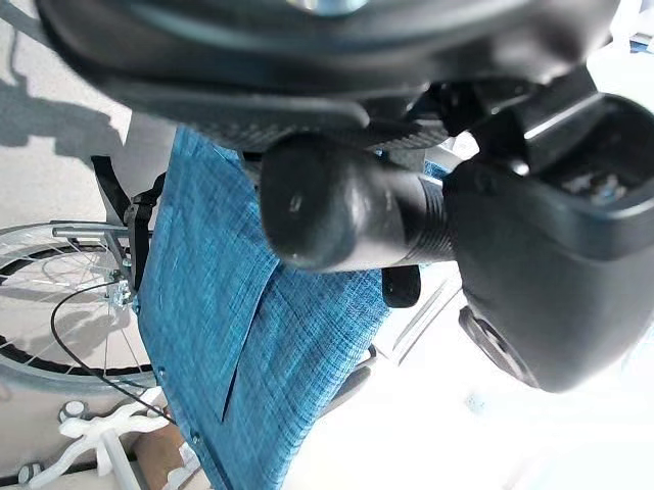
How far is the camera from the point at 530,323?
7.1cm

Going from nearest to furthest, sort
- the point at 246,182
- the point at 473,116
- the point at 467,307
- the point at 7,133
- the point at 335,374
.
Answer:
the point at 473,116, the point at 467,307, the point at 335,374, the point at 246,182, the point at 7,133

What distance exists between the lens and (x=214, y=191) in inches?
13.52

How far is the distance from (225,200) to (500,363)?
307 millimetres

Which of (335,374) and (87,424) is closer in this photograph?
(335,374)

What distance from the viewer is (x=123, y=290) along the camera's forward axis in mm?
630

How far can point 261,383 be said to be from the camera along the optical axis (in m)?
0.292

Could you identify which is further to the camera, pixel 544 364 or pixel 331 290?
pixel 331 290

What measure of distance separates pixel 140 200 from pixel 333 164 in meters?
0.627

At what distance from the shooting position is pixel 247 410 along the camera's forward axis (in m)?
0.311

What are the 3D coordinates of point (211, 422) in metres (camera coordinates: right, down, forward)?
(-0.164, 0.209, 0.384)

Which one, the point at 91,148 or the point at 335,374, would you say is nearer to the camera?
the point at 335,374

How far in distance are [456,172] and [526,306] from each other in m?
0.034

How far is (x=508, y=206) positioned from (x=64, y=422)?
4.738 ft

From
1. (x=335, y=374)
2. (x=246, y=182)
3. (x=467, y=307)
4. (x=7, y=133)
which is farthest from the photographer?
(x=7, y=133)

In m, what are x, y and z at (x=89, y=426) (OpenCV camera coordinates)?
(-0.898, 0.610, 1.083)

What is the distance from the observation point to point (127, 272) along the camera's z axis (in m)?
0.654

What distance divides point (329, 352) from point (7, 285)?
86.2 cm

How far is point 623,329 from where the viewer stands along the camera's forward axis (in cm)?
6.4

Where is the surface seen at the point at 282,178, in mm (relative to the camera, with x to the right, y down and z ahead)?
(-14, -18, 71)

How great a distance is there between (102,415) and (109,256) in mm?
820

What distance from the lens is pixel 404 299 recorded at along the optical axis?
0.482 ft

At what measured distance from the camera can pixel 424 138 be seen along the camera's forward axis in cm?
7.4
